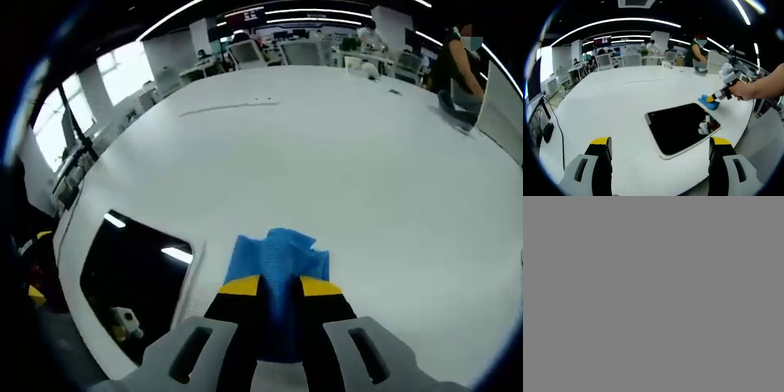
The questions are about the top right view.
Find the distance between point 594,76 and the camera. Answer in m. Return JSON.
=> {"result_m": 0.673}
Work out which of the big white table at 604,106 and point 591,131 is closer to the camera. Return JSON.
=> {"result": "point 591,131"}
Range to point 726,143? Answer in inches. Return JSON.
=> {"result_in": 2.9}
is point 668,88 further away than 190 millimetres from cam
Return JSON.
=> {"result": true}
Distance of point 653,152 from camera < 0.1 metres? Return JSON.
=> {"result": false}
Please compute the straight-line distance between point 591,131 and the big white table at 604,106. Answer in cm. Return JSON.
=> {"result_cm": 13.2}
